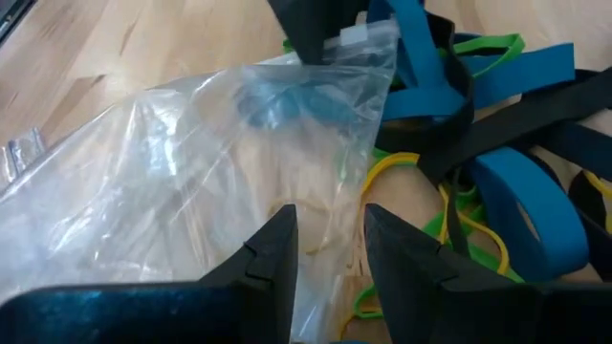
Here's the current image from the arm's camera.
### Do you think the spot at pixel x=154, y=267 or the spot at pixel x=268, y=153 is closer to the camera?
The spot at pixel x=154, y=267 is closer.

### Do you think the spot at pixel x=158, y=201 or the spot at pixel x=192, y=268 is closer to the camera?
The spot at pixel x=192, y=268 is closer.

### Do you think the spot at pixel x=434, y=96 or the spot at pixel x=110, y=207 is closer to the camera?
The spot at pixel x=434, y=96 is closer.

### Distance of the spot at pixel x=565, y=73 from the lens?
132 mm, roughly.

